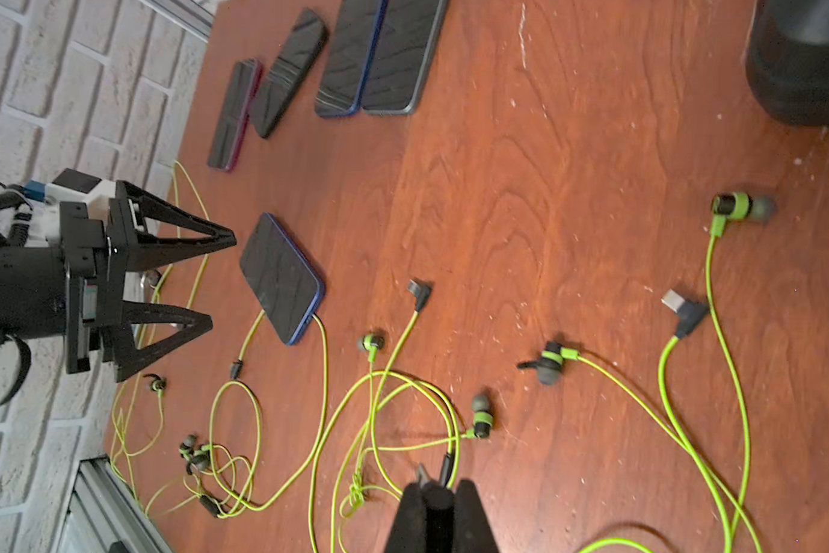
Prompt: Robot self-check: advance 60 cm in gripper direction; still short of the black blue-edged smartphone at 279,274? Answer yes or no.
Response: No.

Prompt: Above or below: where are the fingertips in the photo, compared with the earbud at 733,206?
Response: Below.

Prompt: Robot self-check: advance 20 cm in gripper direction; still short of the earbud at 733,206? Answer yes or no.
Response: No.

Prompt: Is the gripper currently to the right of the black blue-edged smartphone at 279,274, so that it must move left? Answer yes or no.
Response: Yes.

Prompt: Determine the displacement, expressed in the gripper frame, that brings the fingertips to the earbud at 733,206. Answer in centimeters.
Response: 13.7 cm right, 3.0 cm up, 12.5 cm forward.

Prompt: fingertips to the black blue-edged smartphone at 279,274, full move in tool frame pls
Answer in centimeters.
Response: 17.1 cm left, 9.7 cm down, 31.1 cm forward.

